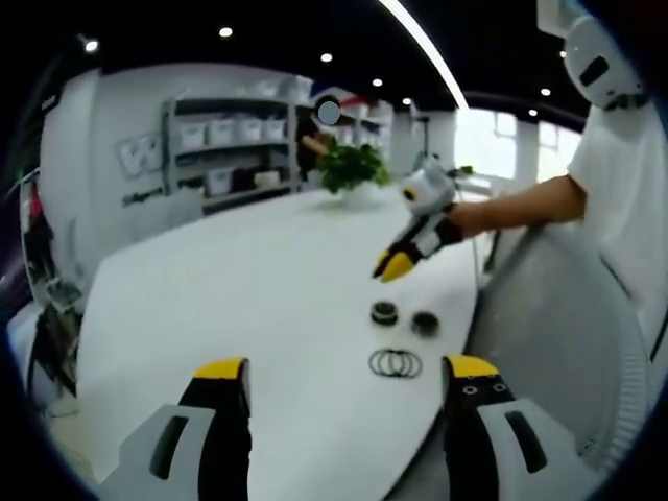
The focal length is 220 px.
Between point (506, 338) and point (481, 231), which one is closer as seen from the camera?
point (506, 338)

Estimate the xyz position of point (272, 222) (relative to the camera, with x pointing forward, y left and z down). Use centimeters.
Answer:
(82.5, 26.2, -13.0)

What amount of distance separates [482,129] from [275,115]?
4201 mm

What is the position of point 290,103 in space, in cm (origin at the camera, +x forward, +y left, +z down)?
(212.5, 59.2, -180.2)

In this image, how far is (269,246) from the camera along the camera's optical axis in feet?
1.963

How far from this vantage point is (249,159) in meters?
2.533

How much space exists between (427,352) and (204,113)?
9.517ft

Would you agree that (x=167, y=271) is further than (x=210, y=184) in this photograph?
No

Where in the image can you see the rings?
(394, 363)

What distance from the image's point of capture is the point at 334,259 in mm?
521

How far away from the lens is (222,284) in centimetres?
42.0

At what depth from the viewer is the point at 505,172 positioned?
3.504 meters

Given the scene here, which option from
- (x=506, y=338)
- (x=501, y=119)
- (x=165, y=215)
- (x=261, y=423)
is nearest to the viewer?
(x=261, y=423)

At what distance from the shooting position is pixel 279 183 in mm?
2556

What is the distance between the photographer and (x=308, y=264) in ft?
1.631

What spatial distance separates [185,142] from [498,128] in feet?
17.804

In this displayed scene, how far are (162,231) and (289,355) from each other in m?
1.229

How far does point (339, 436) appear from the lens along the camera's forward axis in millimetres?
163
